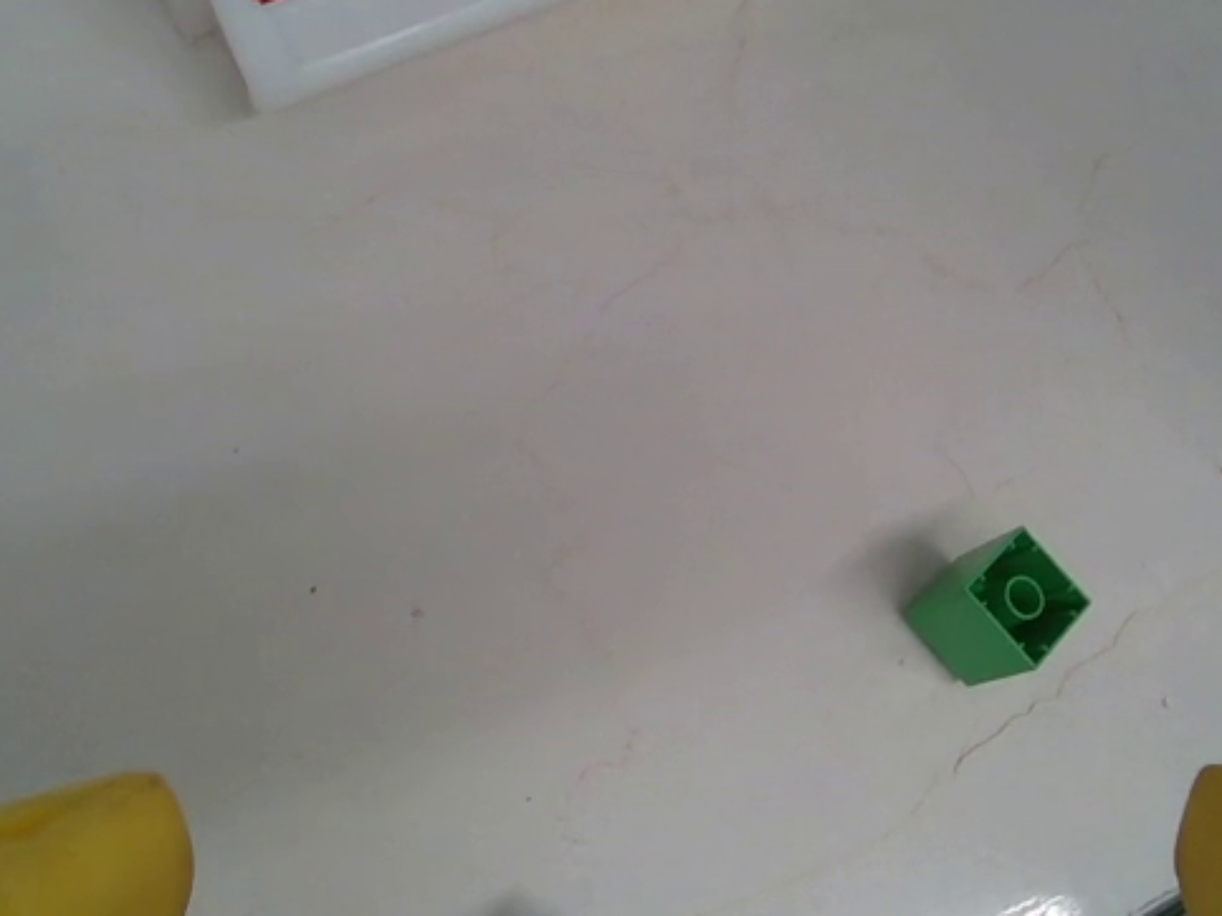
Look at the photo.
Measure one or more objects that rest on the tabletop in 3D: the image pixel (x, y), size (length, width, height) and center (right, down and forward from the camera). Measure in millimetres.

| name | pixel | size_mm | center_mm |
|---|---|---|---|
| green toy block | [1000, 608] | [38, 36, 44] | [116, 47, 306] |

